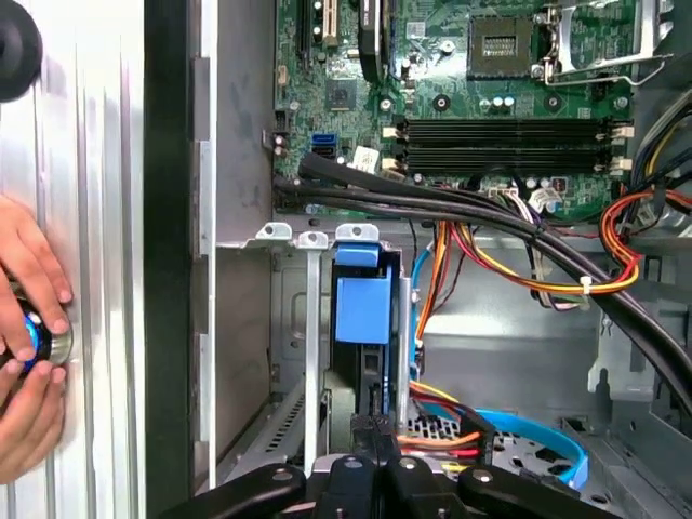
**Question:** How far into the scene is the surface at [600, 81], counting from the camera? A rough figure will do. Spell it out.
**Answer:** eleven inches

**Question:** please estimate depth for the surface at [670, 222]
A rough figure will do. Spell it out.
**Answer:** eleven inches

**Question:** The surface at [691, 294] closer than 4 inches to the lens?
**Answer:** no

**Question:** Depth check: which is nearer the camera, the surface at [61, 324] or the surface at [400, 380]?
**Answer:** the surface at [400, 380]

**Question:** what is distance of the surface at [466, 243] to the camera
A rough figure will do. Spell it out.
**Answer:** ten inches

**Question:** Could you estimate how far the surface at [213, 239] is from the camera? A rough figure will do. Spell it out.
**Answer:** seven inches

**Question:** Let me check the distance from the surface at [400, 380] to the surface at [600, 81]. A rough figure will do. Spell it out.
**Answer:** ten inches

